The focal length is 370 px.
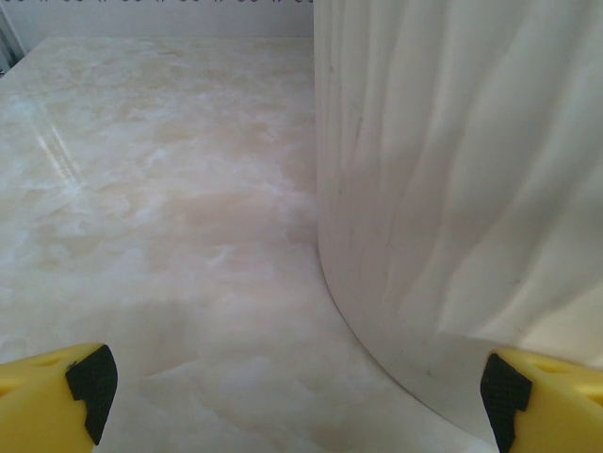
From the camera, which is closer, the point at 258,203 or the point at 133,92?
the point at 258,203

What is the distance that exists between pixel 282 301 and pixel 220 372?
44mm

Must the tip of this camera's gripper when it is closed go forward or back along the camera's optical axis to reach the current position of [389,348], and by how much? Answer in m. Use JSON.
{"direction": "forward", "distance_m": 0.049}

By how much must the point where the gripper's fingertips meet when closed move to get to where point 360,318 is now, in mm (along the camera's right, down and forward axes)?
(26, 2, 58)

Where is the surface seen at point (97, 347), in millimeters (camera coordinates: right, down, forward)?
(-47, 28, 87)

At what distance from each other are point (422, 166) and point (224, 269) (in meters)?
0.14

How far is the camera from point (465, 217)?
8.3 centimetres

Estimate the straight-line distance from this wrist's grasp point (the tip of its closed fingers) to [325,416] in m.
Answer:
0.07

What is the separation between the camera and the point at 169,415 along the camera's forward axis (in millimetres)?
149

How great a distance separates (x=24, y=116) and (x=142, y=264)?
0.666 feet

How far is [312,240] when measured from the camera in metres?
0.21

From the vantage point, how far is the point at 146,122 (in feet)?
0.96

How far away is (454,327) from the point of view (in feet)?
0.35

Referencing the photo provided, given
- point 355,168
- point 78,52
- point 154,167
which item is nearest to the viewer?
point 355,168

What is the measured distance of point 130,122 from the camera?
293 mm

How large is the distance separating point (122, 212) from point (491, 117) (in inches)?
8.35

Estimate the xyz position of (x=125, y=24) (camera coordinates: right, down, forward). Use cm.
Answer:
(-18.3, -22.2, 39.7)

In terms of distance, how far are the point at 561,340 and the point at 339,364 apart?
9.7 cm

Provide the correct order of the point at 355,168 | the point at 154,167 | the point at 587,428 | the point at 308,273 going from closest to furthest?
1. the point at 587,428
2. the point at 355,168
3. the point at 308,273
4. the point at 154,167

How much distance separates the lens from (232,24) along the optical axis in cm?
39.8

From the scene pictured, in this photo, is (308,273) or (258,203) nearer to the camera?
(308,273)

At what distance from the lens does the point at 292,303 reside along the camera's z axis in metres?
0.18

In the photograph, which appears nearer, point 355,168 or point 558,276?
point 558,276

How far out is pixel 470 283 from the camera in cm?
9.2

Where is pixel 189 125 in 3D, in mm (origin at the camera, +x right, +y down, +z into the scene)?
(-83, -82, 291)

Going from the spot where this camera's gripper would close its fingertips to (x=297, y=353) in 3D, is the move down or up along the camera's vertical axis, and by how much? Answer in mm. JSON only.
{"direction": "down", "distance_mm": 21}
